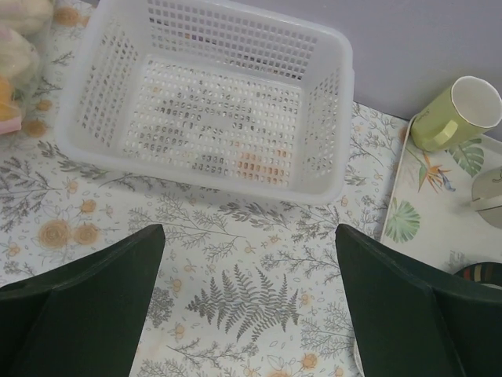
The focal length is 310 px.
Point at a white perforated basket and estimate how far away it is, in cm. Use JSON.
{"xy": [212, 110], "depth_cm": 49.6}
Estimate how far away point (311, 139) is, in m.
0.48
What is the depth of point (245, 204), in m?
0.46
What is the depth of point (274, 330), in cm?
42.3
